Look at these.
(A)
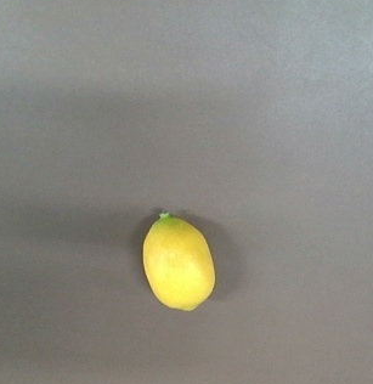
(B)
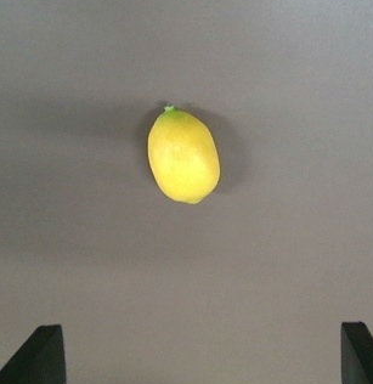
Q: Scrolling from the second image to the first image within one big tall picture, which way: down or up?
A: up
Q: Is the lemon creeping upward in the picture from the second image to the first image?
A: no
